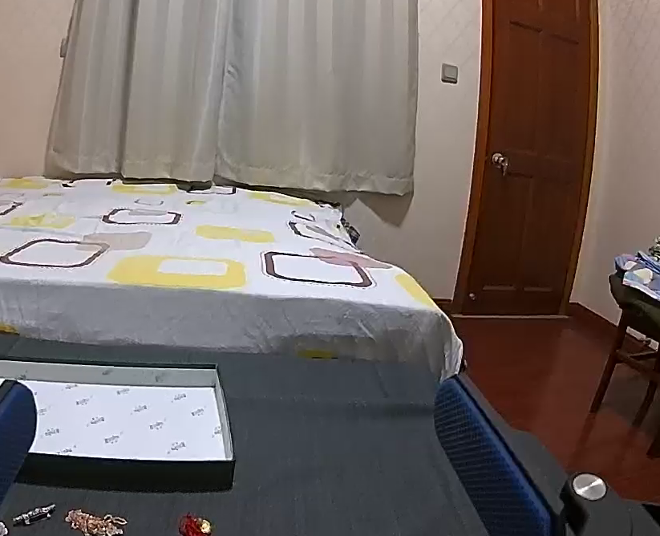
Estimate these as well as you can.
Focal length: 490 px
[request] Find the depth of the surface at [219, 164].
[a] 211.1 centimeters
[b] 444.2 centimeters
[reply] a
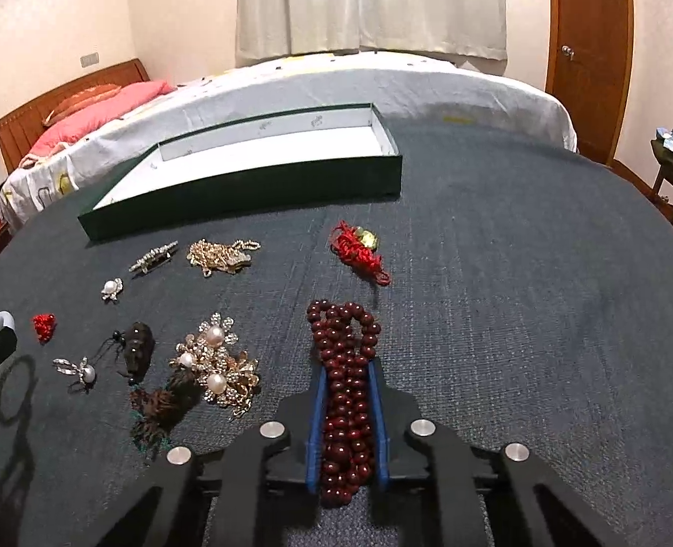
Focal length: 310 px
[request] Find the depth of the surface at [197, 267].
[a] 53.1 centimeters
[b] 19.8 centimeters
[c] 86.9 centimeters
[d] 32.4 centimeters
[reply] b
